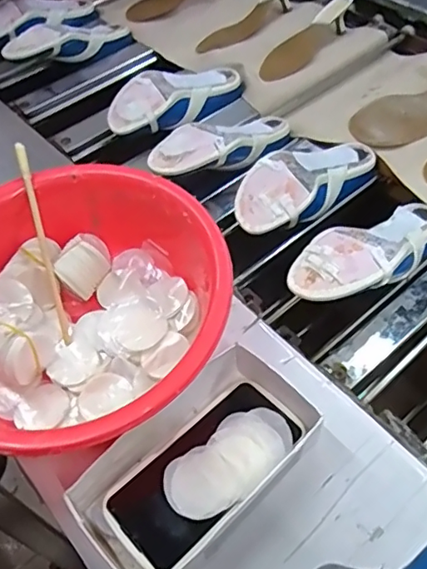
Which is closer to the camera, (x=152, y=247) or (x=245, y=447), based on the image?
(x=245, y=447)

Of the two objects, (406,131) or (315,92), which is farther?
(315,92)

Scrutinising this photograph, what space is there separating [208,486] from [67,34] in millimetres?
782

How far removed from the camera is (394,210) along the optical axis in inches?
25.37

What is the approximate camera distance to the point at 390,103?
79.5cm

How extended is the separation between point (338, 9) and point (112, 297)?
0.690 metres

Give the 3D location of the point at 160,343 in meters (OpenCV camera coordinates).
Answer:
(-0.050, 0.056, 0.518)

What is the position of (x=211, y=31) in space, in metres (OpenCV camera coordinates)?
(-0.003, -0.470, 1.003)

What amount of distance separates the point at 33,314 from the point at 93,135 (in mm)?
388

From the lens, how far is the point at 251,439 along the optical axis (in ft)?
1.490

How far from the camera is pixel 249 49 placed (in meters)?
0.944

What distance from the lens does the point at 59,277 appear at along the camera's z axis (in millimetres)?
547

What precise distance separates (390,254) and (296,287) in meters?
0.100

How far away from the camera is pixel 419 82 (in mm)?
870

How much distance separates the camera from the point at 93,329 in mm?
546

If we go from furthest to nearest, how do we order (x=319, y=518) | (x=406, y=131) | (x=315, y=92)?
1. (x=315, y=92)
2. (x=406, y=131)
3. (x=319, y=518)

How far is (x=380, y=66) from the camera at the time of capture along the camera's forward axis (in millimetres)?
913

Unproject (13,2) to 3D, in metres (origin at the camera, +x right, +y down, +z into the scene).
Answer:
(-0.376, -0.530, 1.018)

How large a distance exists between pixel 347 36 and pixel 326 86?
0.142 meters

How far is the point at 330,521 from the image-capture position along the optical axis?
0.443m

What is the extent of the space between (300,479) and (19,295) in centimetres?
31.6

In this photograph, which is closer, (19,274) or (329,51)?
(19,274)

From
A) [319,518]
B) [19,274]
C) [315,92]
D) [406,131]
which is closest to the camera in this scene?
[319,518]
